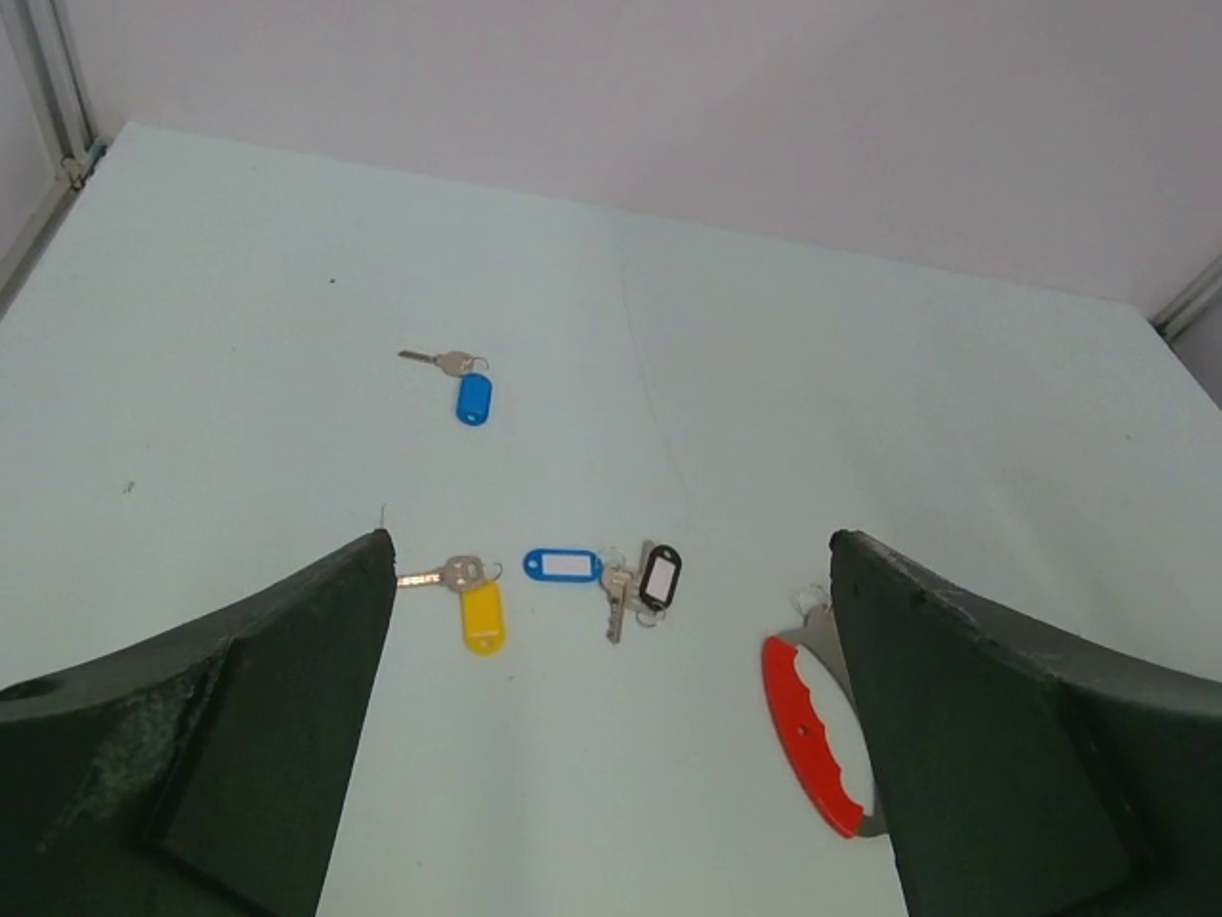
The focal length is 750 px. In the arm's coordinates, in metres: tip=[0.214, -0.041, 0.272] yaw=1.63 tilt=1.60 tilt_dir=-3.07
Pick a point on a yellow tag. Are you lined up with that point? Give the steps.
Yellow tag: at (482, 602)
Where the gripper would land if lowered straight down: (470, 869)
Gap right in the image ≈ -0.012 m
Gap up in the image ≈ 0.136 m
Image right, in the arm's axes = (cos(yaw), sin(yaw)) = (cos(1.63), sin(1.63)) = (-0.059, 0.998)
Image up, in the arm's axes = (-sin(yaw), cos(yaw)) = (-0.998, -0.059)
Move = gap right × image right + gap up × image up = -0.012 × (-0.059, 0.998) + 0.136 × (-0.998, -0.059) = (-0.135, -0.020) m
Target = tip + move = (0.214, -0.041) + (-0.135, -0.020) = (0.079, -0.061) m
Length of the move = √((-0.135)² + (-0.020)²) = 0.136 m
Lined up (within 0.02 m)? 0.136 ≥ 0.02, so no
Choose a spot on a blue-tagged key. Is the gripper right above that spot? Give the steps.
Blue-tagged key: at (548, 564)
Where the gripper would land if lowered straight down: (470, 869)
Gap right in the image ≈ 0.025 m
Gap up in the image ≈ 0.170 m
Image right, in the arm's axes = (cos(yaw), sin(yaw)) = (cos(1.63), sin(1.63)) = (-0.059, 0.998)
Image up, in the arm's axes = (-sin(yaw), cos(yaw)) = (-0.998, -0.059)
Move = gap right × image right + gap up × image up = 0.025 × (-0.059, 0.998) + 0.170 × (-0.998, -0.059) = (-0.171, 0.015) m
Target = tip + move = (0.214, -0.041) + (-0.171, 0.015) = (0.043, -0.026) m
Length of the move = √((-0.171)² + 0.015²) = 0.172 m
Lined up (within 0.02 m)? 0.172 ≥ 0.02, so no
